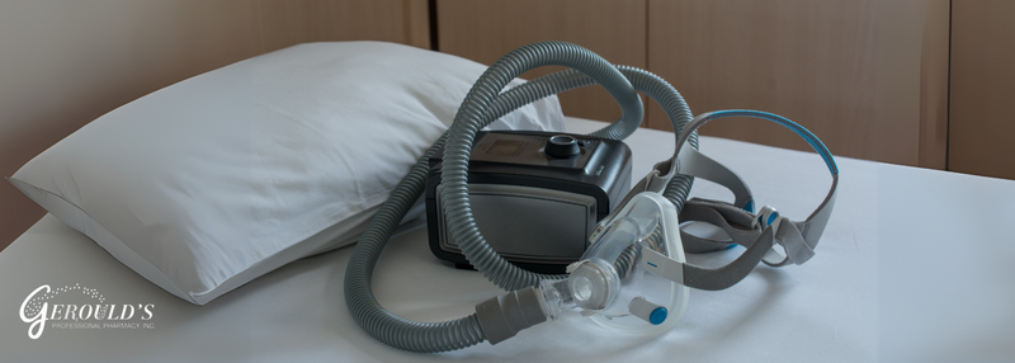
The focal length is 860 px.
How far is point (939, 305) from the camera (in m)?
0.702
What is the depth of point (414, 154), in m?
0.883
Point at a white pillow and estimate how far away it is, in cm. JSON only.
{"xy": [258, 160], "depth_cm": 76.4}
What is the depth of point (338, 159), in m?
0.808
